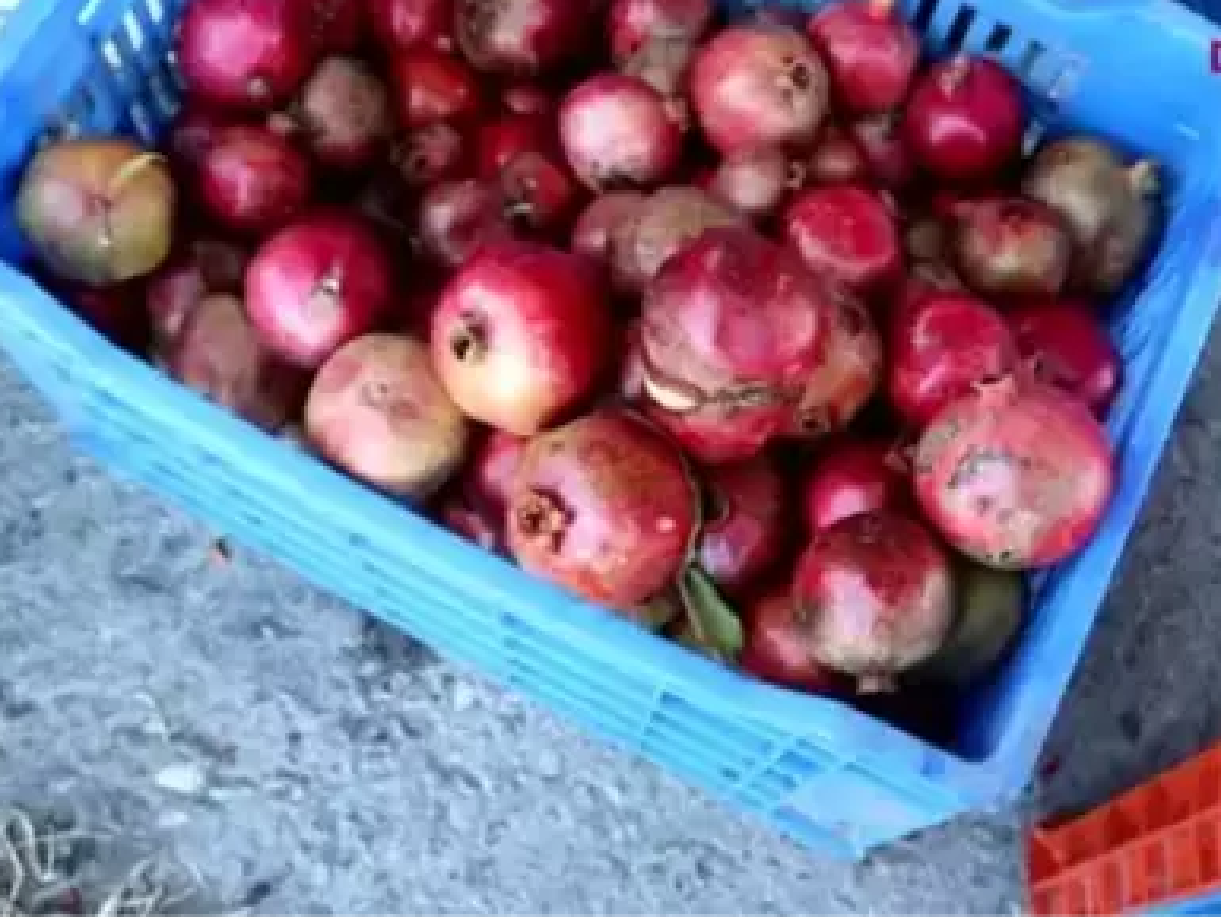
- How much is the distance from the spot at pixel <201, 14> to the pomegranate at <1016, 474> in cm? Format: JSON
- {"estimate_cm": 45}
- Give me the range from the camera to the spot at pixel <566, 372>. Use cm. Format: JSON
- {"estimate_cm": 149}
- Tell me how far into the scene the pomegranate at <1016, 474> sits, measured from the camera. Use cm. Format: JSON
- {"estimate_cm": 147}
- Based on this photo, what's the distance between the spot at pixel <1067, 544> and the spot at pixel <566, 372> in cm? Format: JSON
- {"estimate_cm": 23}
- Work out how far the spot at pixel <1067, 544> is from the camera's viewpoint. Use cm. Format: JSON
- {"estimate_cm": 149}
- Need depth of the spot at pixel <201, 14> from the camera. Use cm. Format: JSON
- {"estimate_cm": 162}
